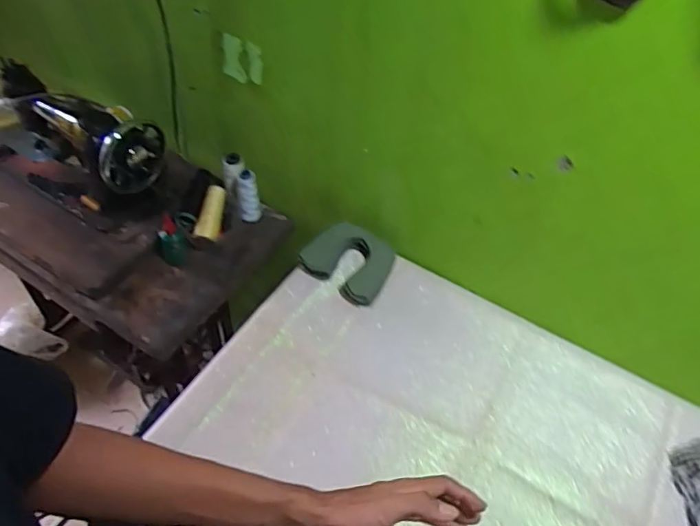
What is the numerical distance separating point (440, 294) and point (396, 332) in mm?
117

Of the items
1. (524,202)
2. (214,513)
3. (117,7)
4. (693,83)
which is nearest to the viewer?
(214,513)

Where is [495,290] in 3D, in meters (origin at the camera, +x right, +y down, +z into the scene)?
(0.266, 0.051, 1.004)

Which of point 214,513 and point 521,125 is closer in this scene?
point 214,513

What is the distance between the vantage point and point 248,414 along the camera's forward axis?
85.2 centimetres

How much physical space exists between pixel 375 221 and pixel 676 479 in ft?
2.166

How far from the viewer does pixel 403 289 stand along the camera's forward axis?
1.005 meters

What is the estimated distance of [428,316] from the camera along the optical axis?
0.982 meters

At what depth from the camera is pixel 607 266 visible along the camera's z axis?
0.865 m

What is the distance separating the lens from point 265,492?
1.498ft

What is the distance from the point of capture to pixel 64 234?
1.005 metres

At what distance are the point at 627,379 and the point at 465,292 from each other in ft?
1.012

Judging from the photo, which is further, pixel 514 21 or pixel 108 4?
pixel 108 4

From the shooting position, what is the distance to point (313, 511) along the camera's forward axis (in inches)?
17.71

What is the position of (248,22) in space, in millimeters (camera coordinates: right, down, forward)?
(-175, -415, 949)

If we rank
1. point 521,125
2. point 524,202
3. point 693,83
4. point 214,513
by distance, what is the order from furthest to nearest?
point 524,202 > point 521,125 > point 693,83 > point 214,513

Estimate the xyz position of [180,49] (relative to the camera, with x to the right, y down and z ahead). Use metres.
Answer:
(-0.319, -0.402, 1.034)

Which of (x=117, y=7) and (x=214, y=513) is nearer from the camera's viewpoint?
(x=214, y=513)

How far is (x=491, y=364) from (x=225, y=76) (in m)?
0.707

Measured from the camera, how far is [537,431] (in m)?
0.876

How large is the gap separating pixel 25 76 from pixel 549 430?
107.4 centimetres

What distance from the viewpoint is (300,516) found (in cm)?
45.1

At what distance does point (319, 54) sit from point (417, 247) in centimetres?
39.6
